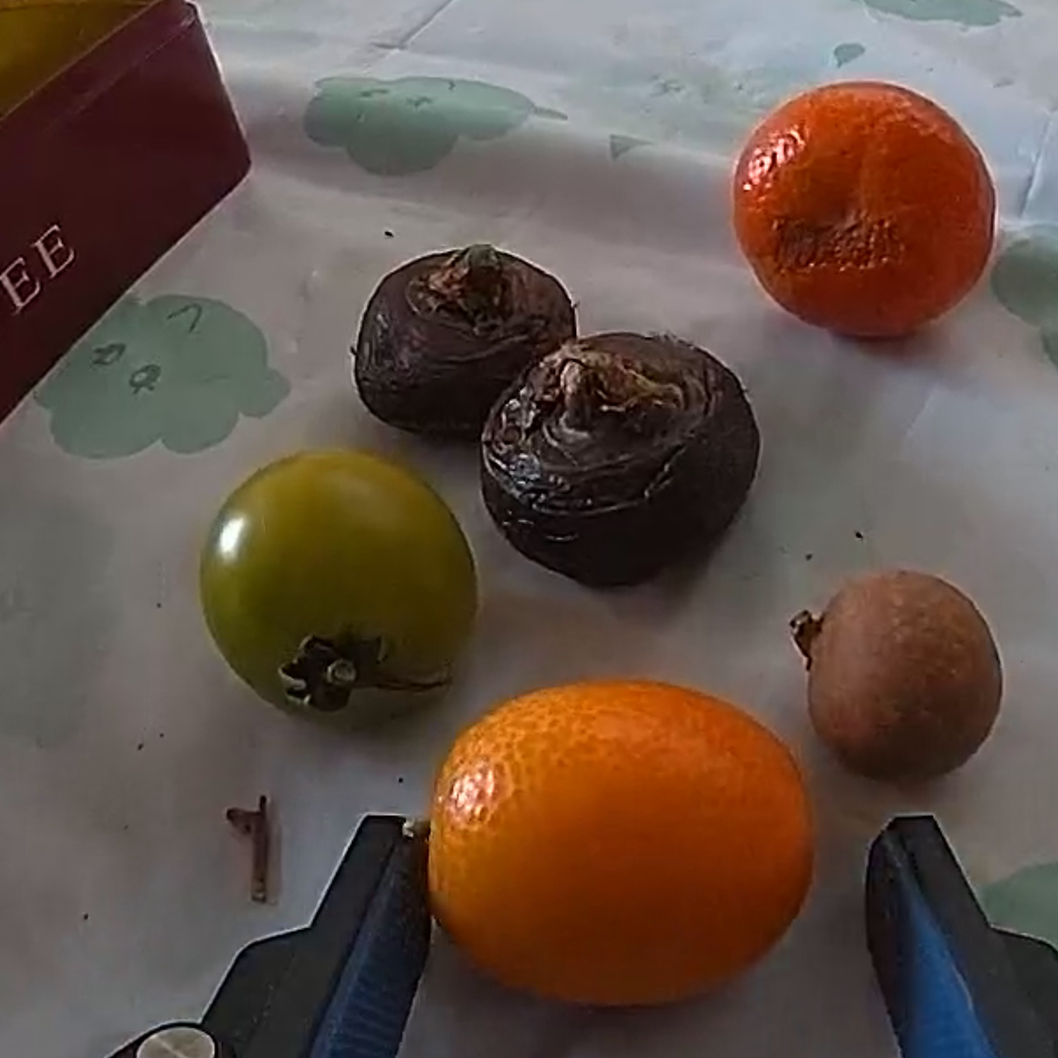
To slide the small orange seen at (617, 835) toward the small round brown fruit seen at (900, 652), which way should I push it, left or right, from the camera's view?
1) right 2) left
1
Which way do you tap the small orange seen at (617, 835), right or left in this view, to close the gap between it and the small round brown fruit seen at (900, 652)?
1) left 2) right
2
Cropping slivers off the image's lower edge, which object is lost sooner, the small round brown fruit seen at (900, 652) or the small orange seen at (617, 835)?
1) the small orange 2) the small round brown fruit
1
